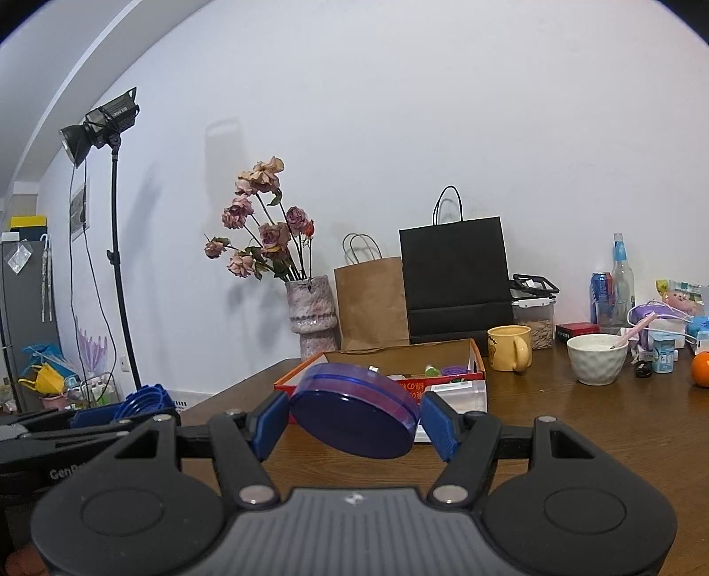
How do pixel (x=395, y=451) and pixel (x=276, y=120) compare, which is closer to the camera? Pixel (x=395, y=451)
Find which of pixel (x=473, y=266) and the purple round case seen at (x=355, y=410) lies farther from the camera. Pixel (x=473, y=266)
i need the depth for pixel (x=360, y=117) 857mm
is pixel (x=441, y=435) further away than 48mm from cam Yes
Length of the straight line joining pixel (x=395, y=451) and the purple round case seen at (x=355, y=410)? 29mm
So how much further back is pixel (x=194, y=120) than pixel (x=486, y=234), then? 373mm
